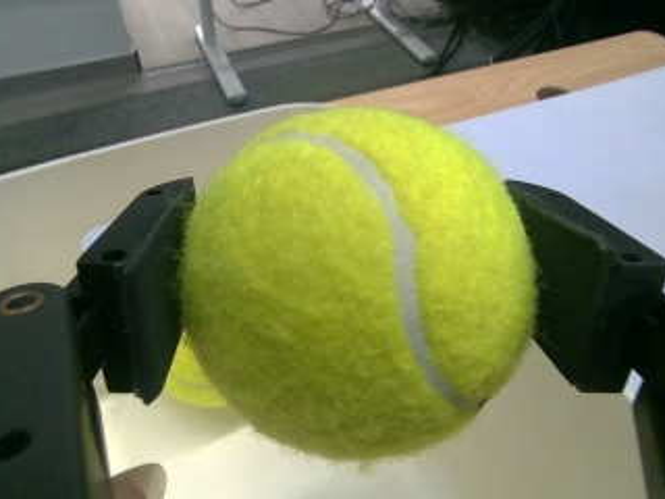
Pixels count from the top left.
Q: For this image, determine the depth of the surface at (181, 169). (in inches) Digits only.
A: 7.7
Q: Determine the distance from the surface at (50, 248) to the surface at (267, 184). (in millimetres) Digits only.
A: 152
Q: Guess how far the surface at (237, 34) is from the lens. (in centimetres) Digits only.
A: 186.0
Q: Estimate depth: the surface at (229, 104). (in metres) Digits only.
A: 1.549
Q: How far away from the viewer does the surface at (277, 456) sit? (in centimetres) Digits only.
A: 24.0
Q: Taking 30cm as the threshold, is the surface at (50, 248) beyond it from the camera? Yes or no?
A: no
